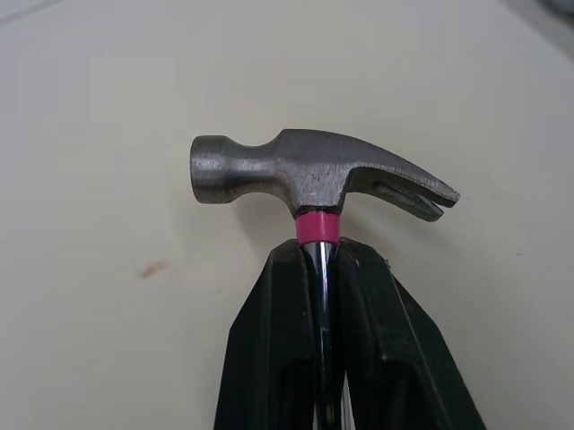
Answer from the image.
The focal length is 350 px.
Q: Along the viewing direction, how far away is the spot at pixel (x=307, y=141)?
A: 97 millimeters.
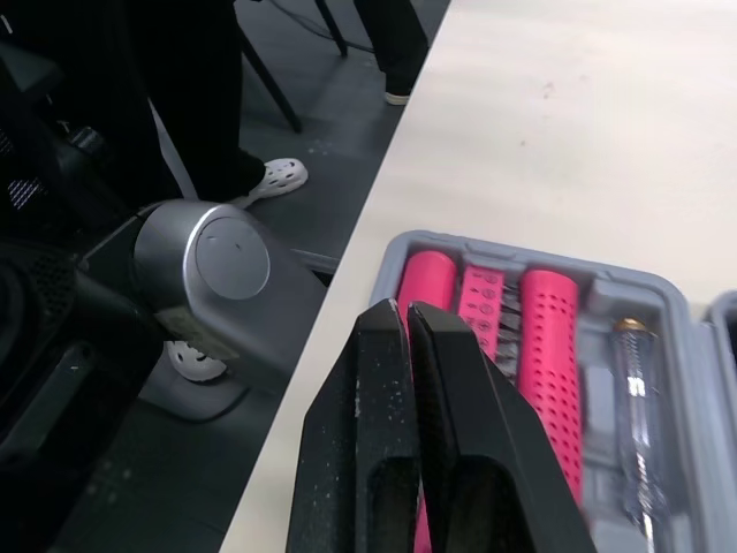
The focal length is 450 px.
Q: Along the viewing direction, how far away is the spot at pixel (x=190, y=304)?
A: 284 millimeters.
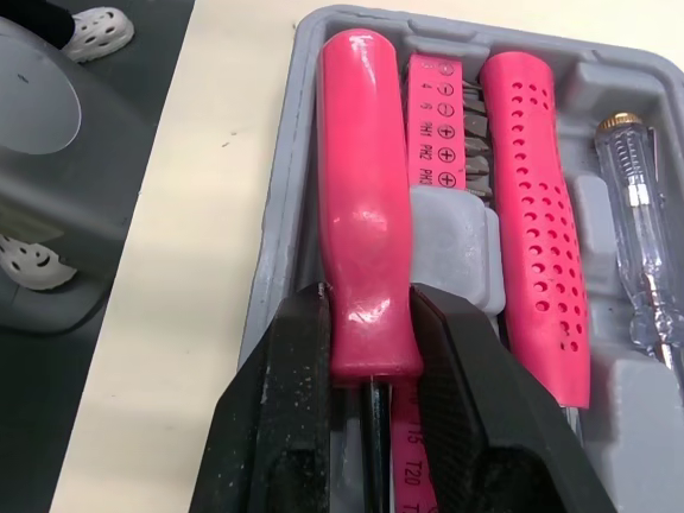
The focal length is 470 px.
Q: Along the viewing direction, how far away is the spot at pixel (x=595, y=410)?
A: 108 millimeters.
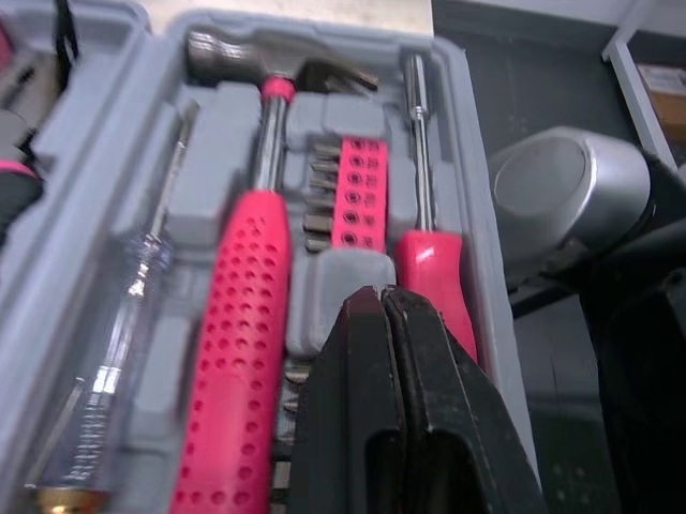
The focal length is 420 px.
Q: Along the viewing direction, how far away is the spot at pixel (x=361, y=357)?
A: 65 millimeters.
